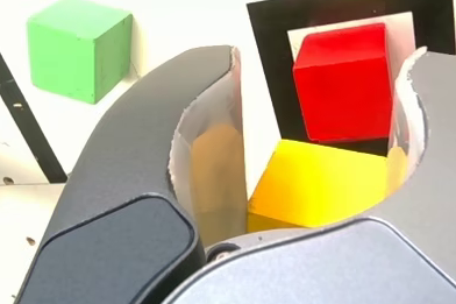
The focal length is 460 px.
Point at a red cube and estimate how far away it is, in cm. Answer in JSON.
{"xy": [341, 68], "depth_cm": 19.4}
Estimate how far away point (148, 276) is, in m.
0.06
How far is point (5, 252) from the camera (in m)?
0.41
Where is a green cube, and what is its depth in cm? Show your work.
Pixel: (77, 39)
Endpoints: (29, 48), (130, 53)
Size in the image = sqrt((130 - 29)^2 + (53 - 48)^2) = 101 px
Actual size: about 5.3 cm
Distance from the camera = focal length * actual size / size in the image = 460 * 5.3 / 101 = 24.1 cm
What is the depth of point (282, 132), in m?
0.27
